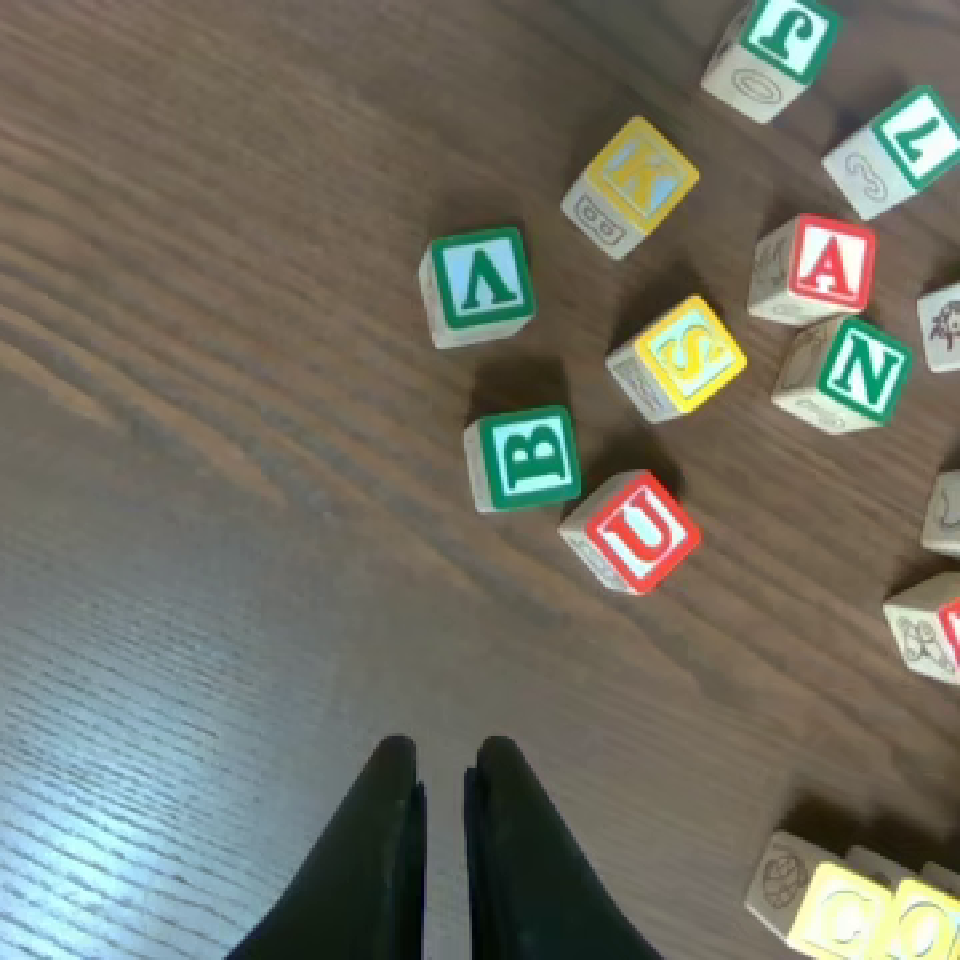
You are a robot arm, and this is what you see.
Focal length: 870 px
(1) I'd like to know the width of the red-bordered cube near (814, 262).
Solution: 0.038 metres
